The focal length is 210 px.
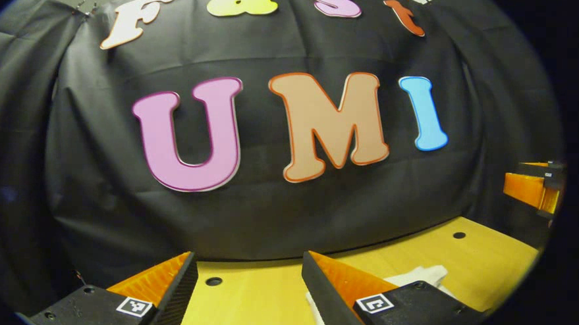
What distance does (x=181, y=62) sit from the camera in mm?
484

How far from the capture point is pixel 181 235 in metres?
0.516

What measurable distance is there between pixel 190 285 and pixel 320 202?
468 mm

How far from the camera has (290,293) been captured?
0.448m

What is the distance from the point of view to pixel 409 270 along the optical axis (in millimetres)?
449

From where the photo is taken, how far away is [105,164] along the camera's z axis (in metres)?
0.436

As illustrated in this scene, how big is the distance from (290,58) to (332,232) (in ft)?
1.869

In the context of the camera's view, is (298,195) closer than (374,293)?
No

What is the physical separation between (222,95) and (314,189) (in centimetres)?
35.2

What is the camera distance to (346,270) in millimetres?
112

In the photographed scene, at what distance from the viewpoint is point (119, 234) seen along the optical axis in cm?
46.2

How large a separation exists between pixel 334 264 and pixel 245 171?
40.2cm

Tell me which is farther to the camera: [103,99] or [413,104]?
[413,104]

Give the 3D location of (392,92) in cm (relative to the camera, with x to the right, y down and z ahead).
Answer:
(33.0, -24.1, 57.0)

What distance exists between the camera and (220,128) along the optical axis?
47.0 centimetres

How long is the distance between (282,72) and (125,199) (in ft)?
1.991

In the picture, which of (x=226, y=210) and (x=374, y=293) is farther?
(x=226, y=210)

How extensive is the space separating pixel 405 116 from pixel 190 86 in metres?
0.636

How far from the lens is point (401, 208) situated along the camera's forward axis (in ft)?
1.876

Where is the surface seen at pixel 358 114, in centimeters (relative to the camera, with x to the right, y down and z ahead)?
(19.2, -14.4, 54.1)

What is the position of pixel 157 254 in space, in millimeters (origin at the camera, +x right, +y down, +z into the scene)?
(-407, 343, 519)
